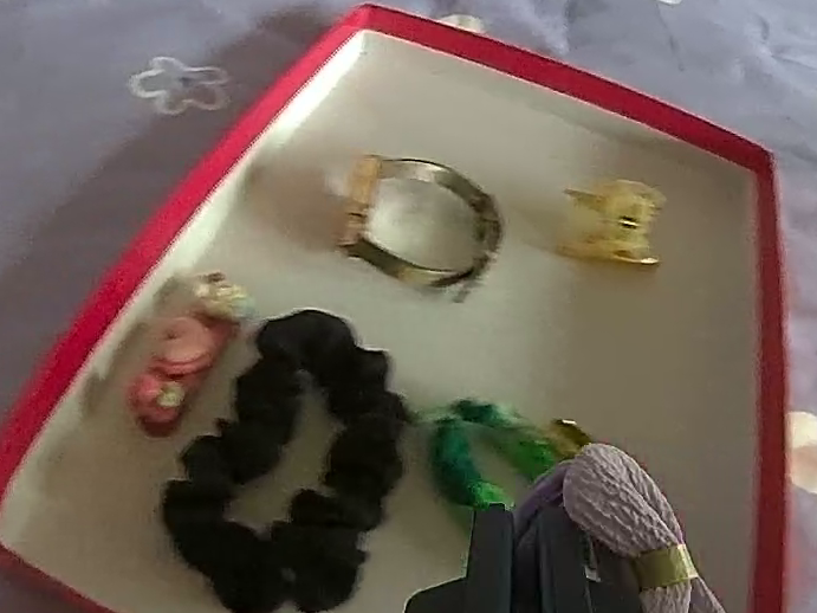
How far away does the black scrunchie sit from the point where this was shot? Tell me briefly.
Approximately 173 mm.
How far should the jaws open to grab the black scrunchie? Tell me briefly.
51 mm or so.
